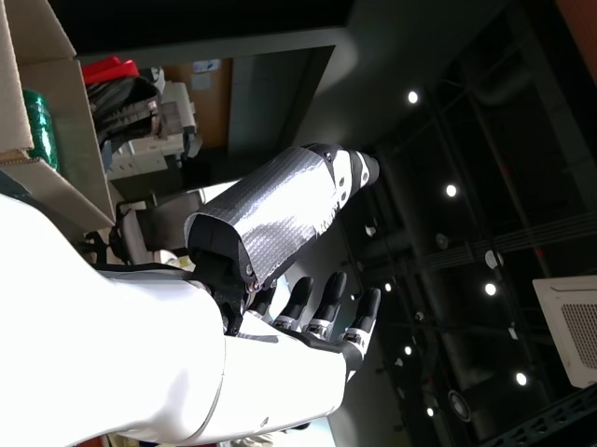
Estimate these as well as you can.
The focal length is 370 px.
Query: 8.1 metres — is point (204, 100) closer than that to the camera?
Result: yes
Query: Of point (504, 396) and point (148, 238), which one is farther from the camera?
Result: Ranking point (148, 238) and point (504, 396) by depth, the farther comes out as point (504, 396).
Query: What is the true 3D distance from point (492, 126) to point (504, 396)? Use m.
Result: The distance from point (492, 126) to point (504, 396) is 2.71 metres.
